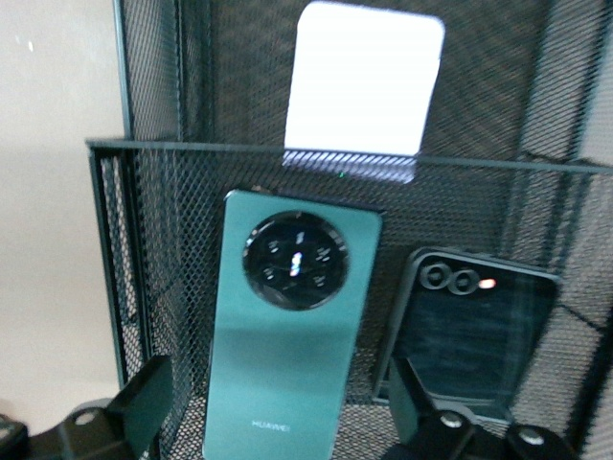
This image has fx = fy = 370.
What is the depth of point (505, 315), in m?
0.172
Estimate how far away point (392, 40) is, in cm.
19.0
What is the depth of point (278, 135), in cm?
28.6
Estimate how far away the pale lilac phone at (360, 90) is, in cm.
19.7
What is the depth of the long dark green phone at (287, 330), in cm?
17.6
